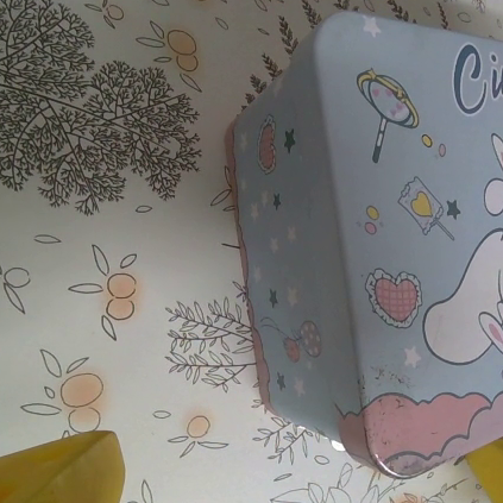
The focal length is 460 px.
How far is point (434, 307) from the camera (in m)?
0.132
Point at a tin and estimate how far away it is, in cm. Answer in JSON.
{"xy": [458, 232], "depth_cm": 13.9}
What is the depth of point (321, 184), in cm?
12.2
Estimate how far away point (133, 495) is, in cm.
15.9
